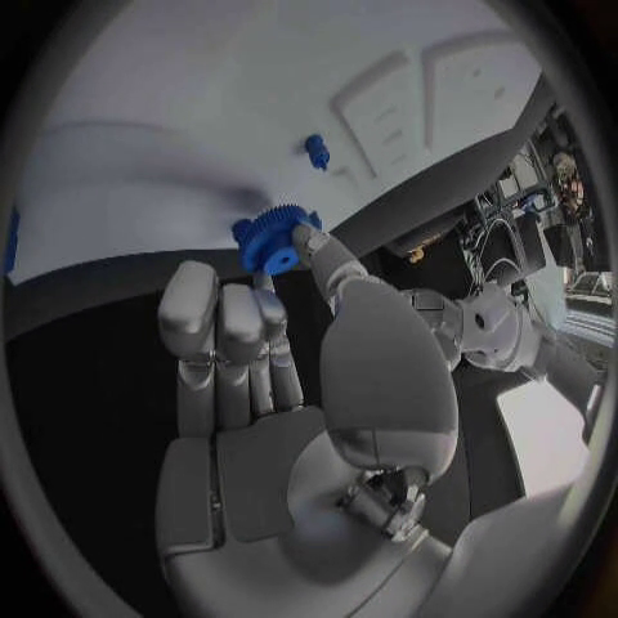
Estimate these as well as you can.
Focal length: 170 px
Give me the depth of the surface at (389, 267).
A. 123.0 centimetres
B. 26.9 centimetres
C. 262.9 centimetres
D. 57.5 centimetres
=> C
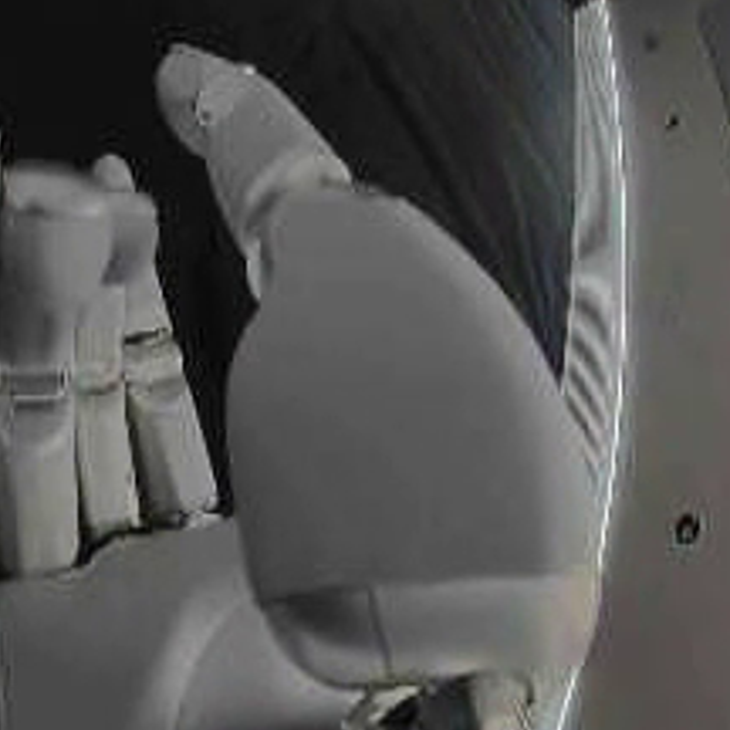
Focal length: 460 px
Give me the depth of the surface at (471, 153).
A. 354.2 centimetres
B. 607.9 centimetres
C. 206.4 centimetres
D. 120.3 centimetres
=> D
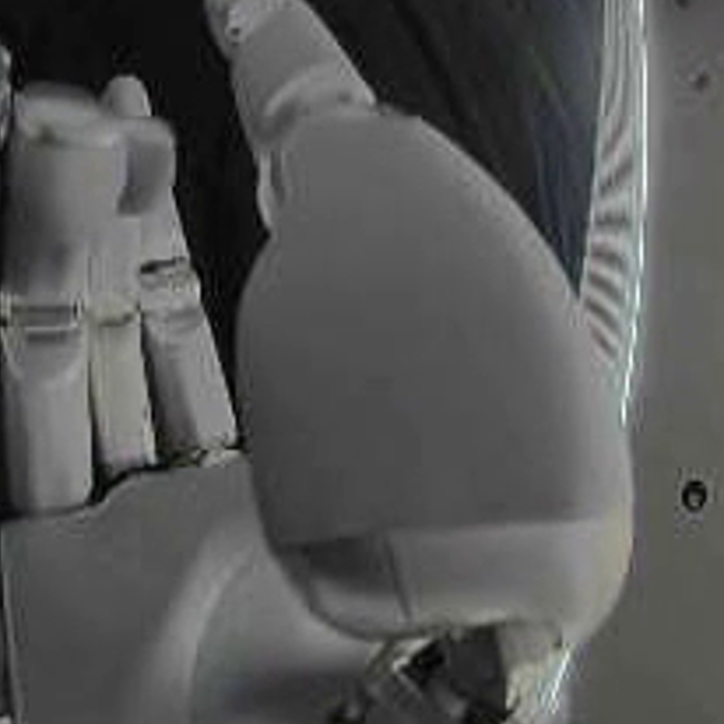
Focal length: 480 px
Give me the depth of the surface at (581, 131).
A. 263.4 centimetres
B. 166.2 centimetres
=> B
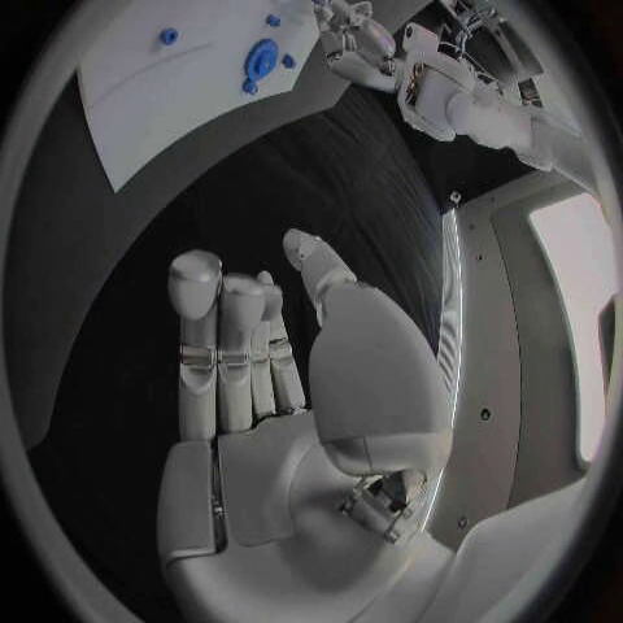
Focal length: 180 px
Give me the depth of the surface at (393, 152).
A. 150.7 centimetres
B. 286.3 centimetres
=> A
